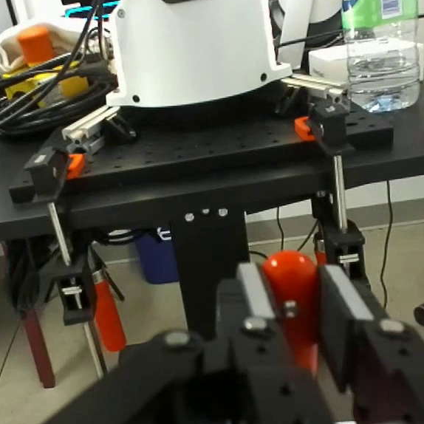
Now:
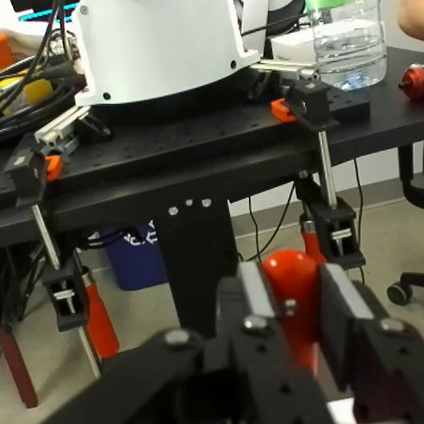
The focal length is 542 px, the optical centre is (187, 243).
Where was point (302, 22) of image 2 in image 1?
[342, 37]
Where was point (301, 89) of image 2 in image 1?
[321, 112]
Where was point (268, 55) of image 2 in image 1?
[304, 67]
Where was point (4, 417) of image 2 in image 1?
[21, 394]
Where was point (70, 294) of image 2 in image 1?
[78, 290]
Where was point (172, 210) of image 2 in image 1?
[188, 216]
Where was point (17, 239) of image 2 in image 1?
[35, 232]
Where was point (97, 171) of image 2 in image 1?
[116, 173]
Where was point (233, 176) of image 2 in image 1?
[250, 190]
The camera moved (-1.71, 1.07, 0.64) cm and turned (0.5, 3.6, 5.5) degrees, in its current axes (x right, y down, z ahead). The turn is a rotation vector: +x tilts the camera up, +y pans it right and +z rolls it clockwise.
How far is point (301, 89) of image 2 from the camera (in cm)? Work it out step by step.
Same point in image 1: (321, 112)
Lens distortion: small
Without the rotation = (321, 112) rotated by (-0.5, -3.6, -5.5) degrees = (273, 108)
Shift in x = 273 - 301 = -28 px
Pixels from centre = 273 - 187 = 86 px
Depth = (focal length · move right - pixels from centre · move ahead) / shift = (542 · (-1.71) - 86 · 0.64) / (-28) = (-926.82 - 55.04) / (-28) = -981.86 / (-28) = 35.1 cm
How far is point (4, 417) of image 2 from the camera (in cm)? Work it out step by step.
Same point in image 1: (21, 394)
Lens distortion: small
Without the rotation = (21, 394) rotated by (-0.5, -3.6, -5.5) degrees = (-1, 420)
Shift in x = -1 - 4 = -5 px, too small to triangulate
Depth by eye ≈ 143.6 cm
